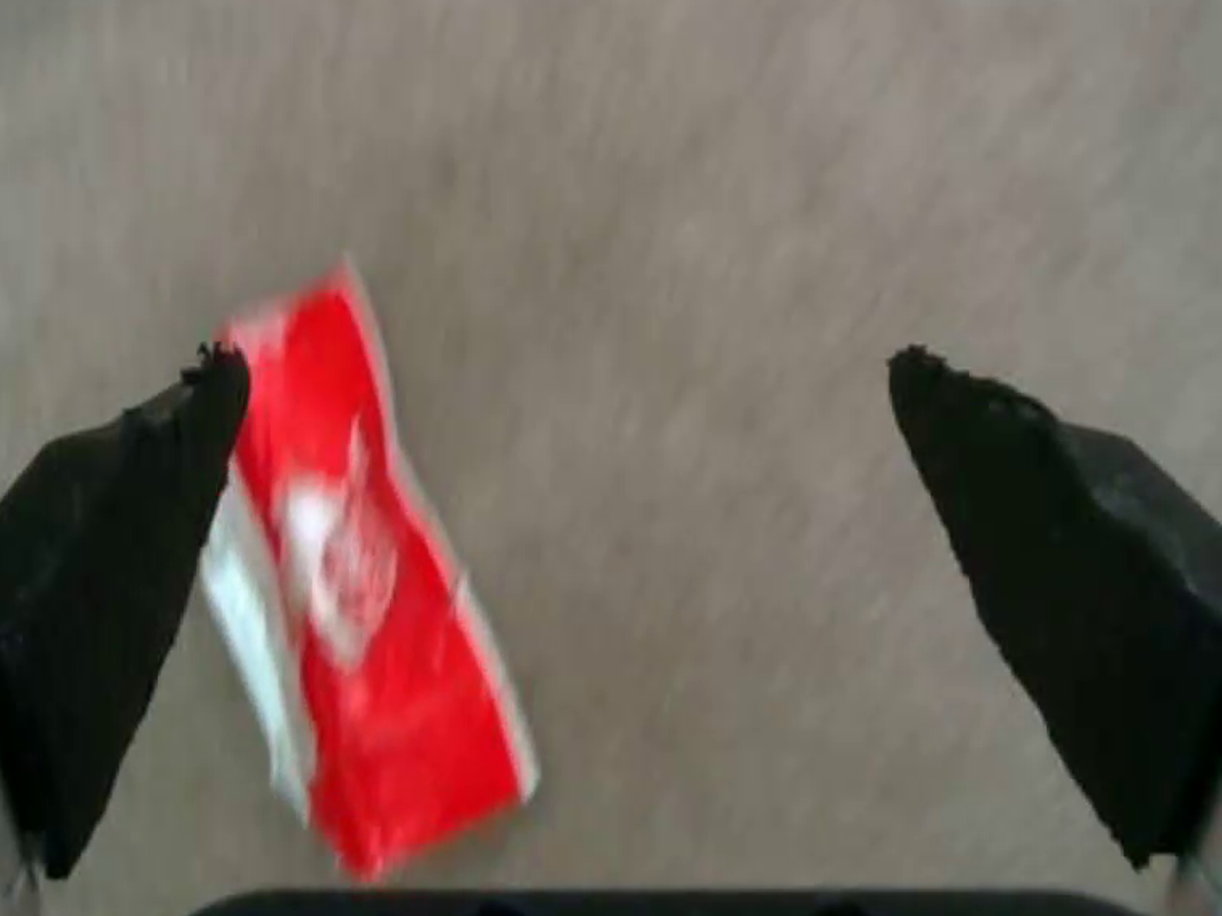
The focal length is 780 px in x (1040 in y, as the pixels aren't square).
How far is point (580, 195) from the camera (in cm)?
36.2
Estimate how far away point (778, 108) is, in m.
0.386
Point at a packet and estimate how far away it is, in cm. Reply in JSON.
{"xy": [369, 590], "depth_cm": 27.4}
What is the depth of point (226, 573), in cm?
28.6
